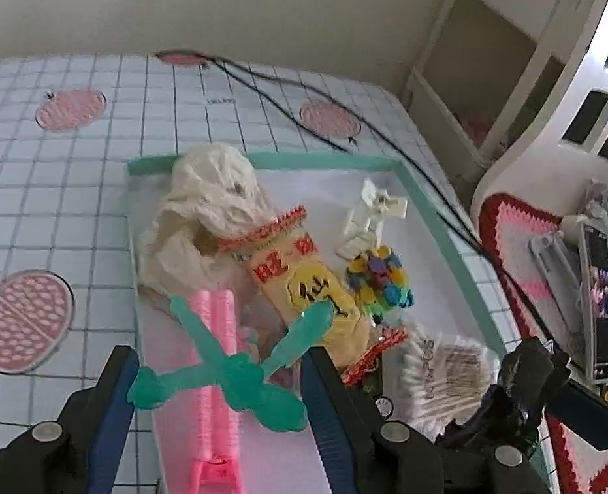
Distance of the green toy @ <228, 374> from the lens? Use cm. Around 11.0 cm
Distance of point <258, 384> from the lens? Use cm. Around 11.1 cm
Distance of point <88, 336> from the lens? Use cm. Around 19.6 cm
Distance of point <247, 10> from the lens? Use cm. Around 45.2 cm
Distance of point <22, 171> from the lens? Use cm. Around 24.6 cm
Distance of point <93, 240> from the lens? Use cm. Around 23.3 cm
